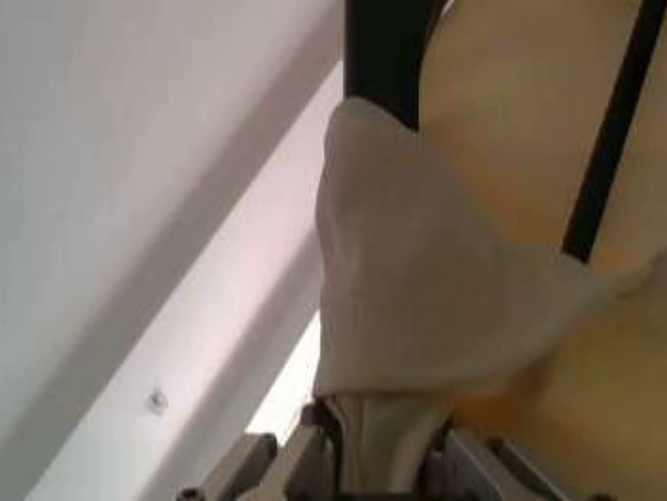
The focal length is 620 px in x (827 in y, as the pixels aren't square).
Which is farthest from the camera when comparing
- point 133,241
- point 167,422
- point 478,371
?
point 167,422

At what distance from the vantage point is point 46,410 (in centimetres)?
232.9

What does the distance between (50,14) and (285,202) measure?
1677 mm

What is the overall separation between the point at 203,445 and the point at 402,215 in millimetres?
3286

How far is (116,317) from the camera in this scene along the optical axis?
8.214ft

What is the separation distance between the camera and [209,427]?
3.36m

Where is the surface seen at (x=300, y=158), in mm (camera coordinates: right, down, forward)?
(-178, -365, 3242)

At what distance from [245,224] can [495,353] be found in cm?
283.5

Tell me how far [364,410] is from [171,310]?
8.477 ft

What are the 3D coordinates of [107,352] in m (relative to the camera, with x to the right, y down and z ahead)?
(-0.893, 0.298, 2.443)

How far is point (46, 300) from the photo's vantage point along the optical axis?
2132mm

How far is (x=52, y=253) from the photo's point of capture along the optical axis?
2077 mm

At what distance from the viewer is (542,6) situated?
24.9cm

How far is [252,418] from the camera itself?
3.27 meters

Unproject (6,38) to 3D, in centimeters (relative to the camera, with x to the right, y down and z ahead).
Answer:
(-87.5, -42.4, 163.4)

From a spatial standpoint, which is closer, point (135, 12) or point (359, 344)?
point (359, 344)

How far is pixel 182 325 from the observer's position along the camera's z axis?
9.177 feet

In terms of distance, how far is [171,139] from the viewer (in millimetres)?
2409

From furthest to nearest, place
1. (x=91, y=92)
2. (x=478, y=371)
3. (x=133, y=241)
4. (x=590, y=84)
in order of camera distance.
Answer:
(x=133, y=241)
(x=91, y=92)
(x=590, y=84)
(x=478, y=371)

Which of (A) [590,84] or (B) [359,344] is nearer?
(B) [359,344]

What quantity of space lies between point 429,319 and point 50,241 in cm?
209.9

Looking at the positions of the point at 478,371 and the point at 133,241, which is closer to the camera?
the point at 478,371

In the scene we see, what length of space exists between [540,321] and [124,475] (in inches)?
116.34
